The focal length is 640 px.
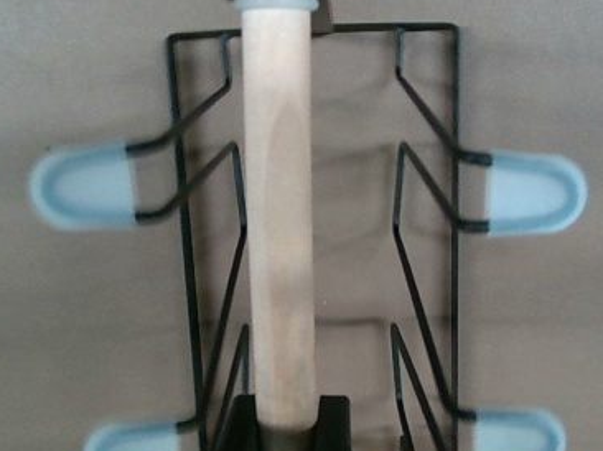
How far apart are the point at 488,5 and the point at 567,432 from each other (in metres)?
0.216

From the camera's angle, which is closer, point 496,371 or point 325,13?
point 325,13

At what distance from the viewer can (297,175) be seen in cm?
12.4

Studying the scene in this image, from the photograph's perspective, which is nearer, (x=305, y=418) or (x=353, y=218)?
(x=305, y=418)

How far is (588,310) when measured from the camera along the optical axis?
0.307m

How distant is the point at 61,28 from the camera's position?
29.2 cm

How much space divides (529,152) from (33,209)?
238mm

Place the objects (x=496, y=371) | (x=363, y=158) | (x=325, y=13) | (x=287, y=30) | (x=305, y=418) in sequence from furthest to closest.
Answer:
(x=496, y=371), (x=363, y=158), (x=325, y=13), (x=305, y=418), (x=287, y=30)

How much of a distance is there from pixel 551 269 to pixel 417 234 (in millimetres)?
67

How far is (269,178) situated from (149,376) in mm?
236

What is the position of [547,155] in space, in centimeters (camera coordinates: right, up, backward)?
(11.5, 3.3, -29.0)

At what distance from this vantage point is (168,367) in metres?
0.330

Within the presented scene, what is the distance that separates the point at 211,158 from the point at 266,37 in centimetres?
18.9

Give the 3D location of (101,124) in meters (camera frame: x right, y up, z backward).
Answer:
(-0.094, 0.048, -0.301)

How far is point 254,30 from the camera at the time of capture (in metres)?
0.117

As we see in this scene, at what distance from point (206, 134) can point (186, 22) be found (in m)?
0.051

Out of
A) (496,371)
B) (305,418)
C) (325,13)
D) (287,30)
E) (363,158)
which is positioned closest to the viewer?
(287,30)

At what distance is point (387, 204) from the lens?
11.87 inches

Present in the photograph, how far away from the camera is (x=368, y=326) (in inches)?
12.49

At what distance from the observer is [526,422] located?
6.62 inches

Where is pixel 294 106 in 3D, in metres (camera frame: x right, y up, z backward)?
(-0.001, 0.023, -0.120)

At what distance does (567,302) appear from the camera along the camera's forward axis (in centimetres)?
30.7
